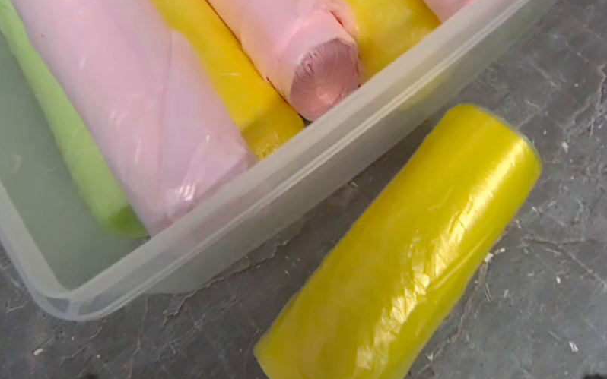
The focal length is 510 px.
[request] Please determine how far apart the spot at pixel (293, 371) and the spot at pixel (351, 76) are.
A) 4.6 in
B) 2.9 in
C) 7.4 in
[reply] A
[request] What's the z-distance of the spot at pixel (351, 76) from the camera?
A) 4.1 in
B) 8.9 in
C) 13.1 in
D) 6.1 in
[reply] B
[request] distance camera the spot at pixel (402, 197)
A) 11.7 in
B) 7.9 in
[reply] B
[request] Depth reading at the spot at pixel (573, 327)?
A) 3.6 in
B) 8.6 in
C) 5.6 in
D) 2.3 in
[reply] B
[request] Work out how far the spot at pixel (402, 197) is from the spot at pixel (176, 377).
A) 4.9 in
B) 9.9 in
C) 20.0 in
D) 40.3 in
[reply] A
